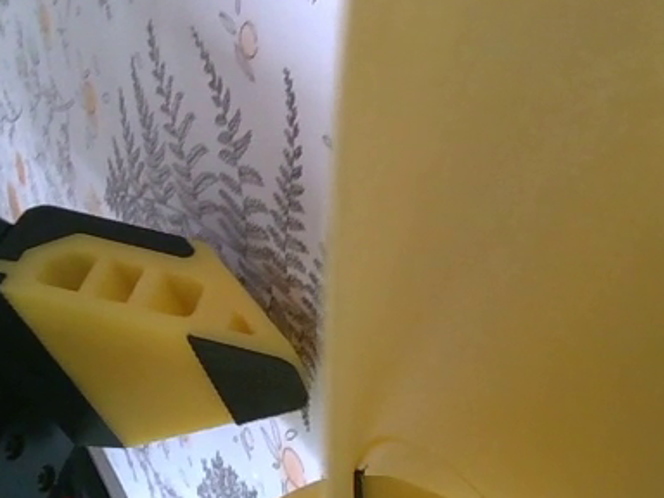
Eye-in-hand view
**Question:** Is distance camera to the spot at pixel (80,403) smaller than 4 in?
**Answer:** No

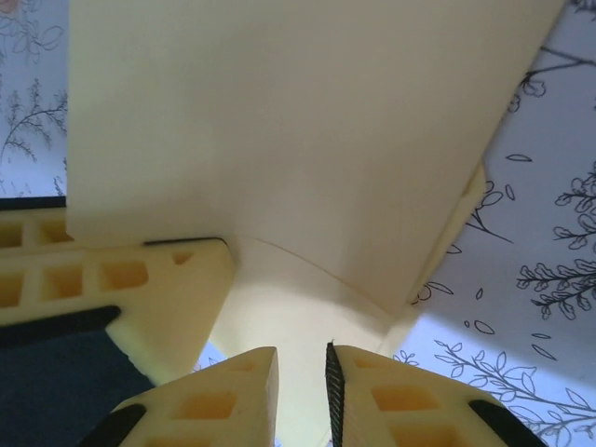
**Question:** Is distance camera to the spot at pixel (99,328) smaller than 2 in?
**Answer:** No

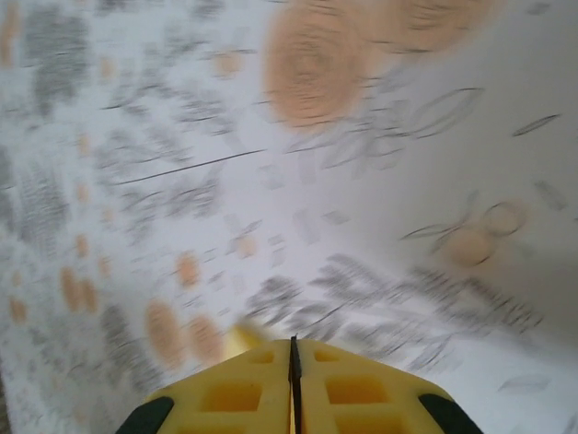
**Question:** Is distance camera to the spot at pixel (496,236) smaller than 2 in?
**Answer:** No

